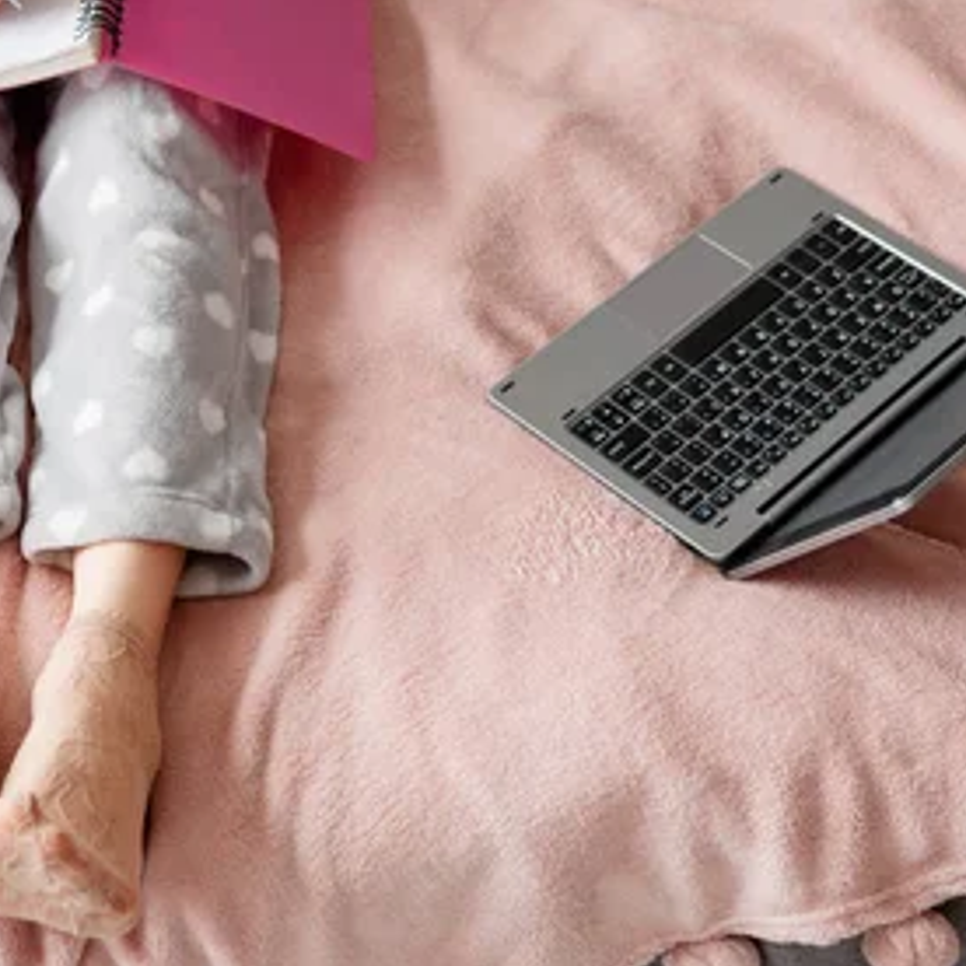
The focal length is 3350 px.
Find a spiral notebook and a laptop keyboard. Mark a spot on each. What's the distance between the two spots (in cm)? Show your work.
Spiral notebook: pixel (120, 19), depth ≈ 203.9 cm
Laptop keyboard: pixel (768, 369), depth ≈ 196.2 cm
Offset in the image plane ≈ 43.3 cm
Depth offset = 203.9 - 196.2 = 7.7 cm
Total distance = sqrt(offset in the image plane^2 + depth offset^2) = sqrt(43.3^2 + 7.7^2) = 44.0 cm
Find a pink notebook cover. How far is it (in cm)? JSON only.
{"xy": [250, 22], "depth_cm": 209.8}
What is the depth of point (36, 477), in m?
1.92
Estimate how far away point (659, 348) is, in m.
1.98
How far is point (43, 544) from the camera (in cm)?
188.7
